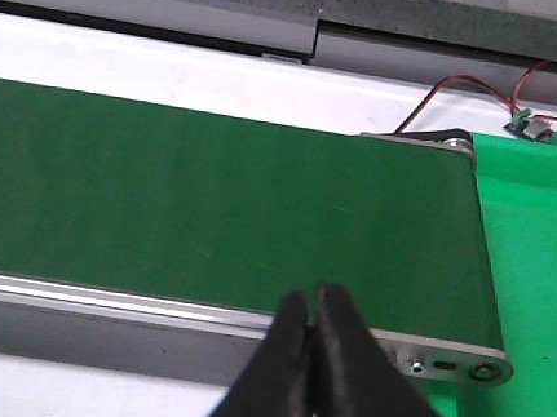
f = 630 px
Pixel (20, 209) appears at a camera distance of 34.1 cm.
From the lens, pixel (248, 151) is about 39.3 cm away.
In camera coordinates, pixel (323, 199) has a depth of 37.2 cm.
